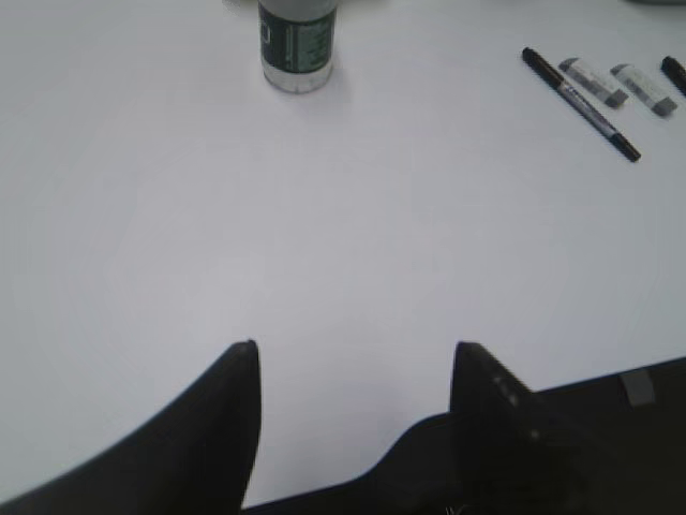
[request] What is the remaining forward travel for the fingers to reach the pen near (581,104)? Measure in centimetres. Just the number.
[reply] 37
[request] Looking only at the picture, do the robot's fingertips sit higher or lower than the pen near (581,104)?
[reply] lower
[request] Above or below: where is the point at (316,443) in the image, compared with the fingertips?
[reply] below
